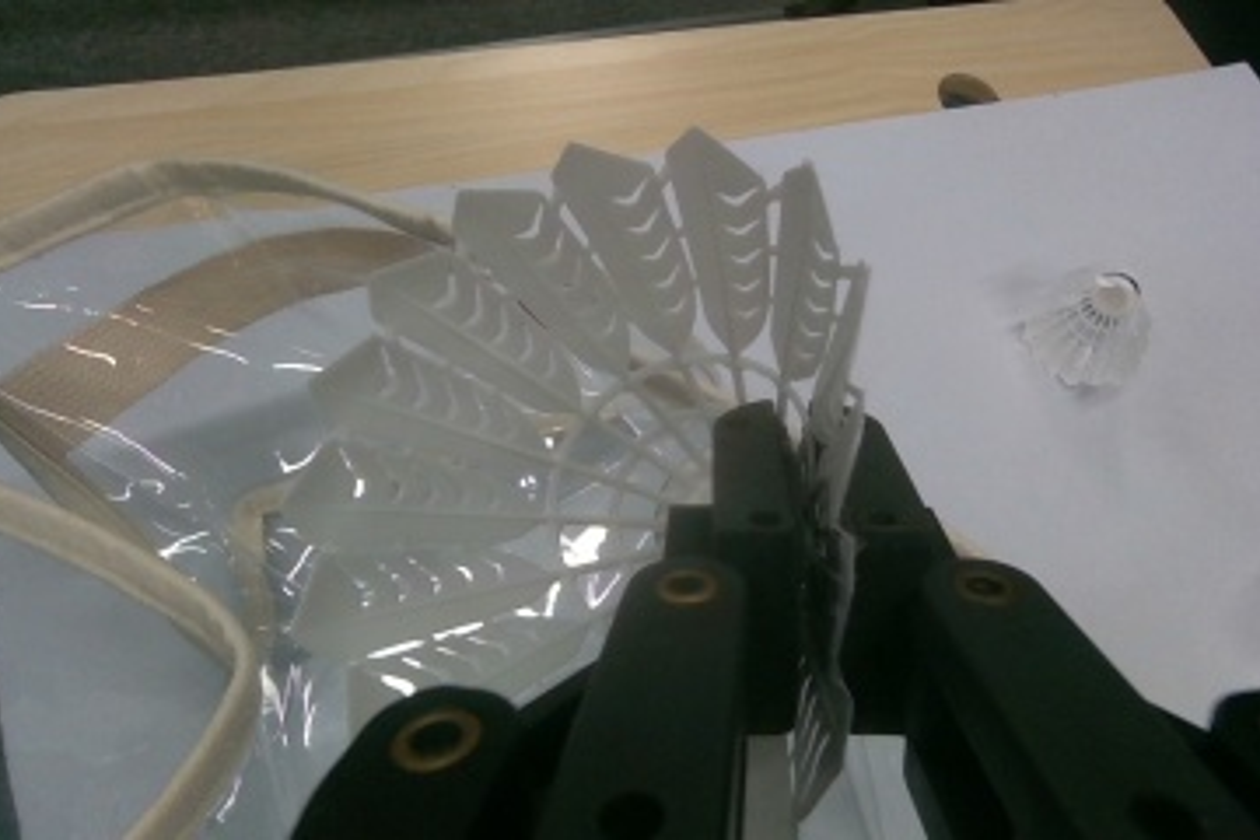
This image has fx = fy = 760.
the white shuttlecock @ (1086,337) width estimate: 70 mm.
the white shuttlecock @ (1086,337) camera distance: 435 mm.
